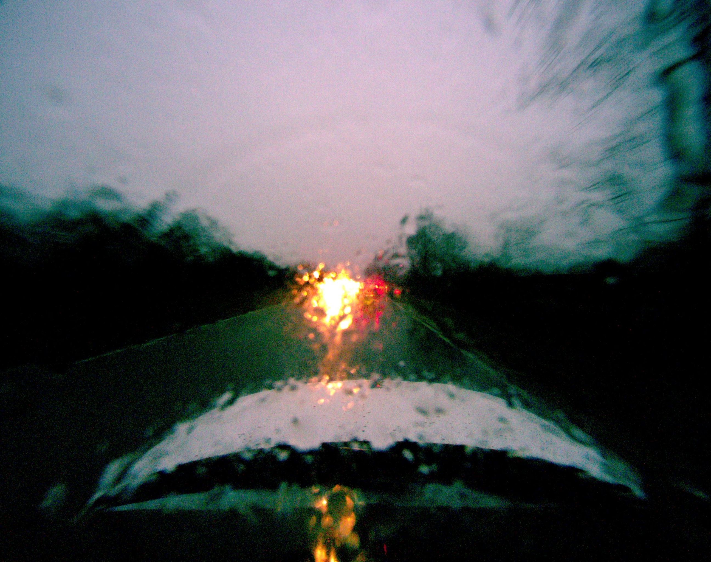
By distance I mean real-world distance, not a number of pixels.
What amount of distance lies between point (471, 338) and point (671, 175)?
473 centimetres

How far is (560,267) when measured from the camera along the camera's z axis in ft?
28.5

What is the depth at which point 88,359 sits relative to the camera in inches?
211

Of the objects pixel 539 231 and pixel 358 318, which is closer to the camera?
pixel 539 231

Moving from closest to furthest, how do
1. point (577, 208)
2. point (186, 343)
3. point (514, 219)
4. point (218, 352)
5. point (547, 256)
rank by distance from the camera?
point (218, 352)
point (186, 343)
point (577, 208)
point (547, 256)
point (514, 219)

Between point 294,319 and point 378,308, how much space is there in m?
8.28

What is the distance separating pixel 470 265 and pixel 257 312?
41.6ft

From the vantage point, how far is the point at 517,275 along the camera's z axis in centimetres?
1044

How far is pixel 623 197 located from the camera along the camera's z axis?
670 cm

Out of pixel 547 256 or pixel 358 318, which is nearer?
pixel 547 256

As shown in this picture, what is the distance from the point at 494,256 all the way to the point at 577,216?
13.8 ft

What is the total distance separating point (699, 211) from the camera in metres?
4.29

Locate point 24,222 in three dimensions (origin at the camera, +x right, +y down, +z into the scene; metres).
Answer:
(-11.31, -1.88, 8.95)

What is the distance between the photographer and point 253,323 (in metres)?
9.69

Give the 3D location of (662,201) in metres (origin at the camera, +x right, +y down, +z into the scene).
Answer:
(5.67, -1.45, 4.99)

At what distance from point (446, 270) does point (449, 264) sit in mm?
649

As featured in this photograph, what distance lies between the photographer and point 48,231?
28.7 feet

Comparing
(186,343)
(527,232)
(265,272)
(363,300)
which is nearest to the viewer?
(186,343)

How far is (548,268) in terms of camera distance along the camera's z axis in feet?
30.2

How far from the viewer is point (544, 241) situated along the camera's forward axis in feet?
35.6

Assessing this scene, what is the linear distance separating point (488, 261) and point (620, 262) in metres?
6.59

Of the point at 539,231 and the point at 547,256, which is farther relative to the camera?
the point at 539,231

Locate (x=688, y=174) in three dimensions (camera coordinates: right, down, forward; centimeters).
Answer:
(539, -169, 437)
